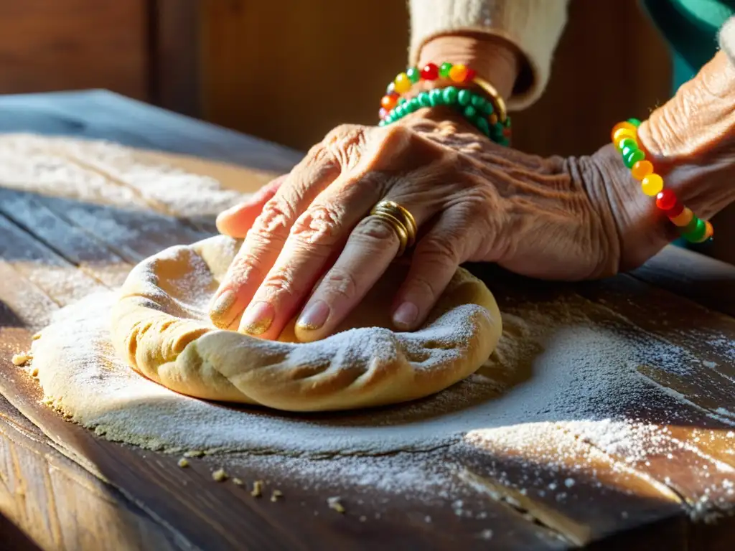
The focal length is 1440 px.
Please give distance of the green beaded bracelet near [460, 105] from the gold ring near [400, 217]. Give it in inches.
4.5 inches

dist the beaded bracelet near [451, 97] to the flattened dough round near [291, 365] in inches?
8.7 inches

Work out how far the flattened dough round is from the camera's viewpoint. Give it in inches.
22.5 inches

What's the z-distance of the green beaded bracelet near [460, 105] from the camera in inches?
29.2 inches

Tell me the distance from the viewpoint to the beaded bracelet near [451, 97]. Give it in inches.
29.1 inches

